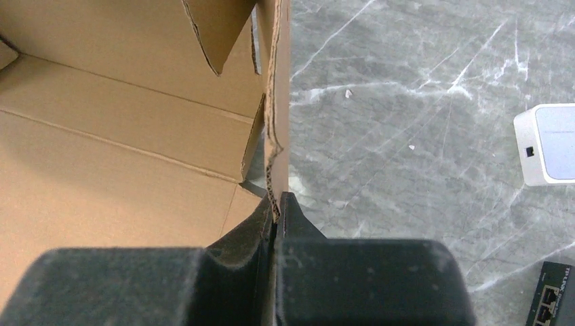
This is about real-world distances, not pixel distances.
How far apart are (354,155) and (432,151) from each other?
7.3 cm

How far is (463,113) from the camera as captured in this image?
0.905ft

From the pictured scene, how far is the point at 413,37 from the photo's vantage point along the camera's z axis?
11.47 inches

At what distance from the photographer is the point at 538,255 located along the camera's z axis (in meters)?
0.251

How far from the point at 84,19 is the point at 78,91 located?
0.291 ft

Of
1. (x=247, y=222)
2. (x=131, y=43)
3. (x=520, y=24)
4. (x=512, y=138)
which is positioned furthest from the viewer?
(x=520, y=24)

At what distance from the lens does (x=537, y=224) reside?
25.6cm

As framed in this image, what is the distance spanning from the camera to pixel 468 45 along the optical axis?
29.0 cm

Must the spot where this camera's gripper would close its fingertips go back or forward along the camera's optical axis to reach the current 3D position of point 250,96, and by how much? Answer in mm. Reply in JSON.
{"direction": "forward", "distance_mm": 94}

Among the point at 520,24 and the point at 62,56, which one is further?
the point at 520,24

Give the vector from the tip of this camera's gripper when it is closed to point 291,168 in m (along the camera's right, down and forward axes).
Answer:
(0.005, -0.012, 0.115)

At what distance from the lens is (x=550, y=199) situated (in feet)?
0.855

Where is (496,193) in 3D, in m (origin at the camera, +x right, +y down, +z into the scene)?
(0.183, 0.028, 0.261)

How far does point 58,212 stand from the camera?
251 millimetres

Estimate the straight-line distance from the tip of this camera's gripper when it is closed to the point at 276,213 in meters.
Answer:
0.041

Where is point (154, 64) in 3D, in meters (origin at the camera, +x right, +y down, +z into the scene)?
(-0.112, -0.078, 0.237)

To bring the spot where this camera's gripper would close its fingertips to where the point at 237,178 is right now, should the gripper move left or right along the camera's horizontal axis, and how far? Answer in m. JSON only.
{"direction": "left", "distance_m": 0.043}

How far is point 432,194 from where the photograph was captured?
10.26 inches

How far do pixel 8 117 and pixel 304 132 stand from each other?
0.270 meters

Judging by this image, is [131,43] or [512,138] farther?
[512,138]

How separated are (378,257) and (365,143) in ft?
0.803

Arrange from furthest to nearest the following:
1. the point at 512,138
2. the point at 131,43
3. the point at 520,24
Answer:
the point at 520,24
the point at 512,138
the point at 131,43

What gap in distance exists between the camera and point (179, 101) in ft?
0.891

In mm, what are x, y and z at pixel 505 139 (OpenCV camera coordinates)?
(198, -21, 271)

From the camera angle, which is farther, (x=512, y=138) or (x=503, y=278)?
(x=512, y=138)

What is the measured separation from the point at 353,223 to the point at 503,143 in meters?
0.160
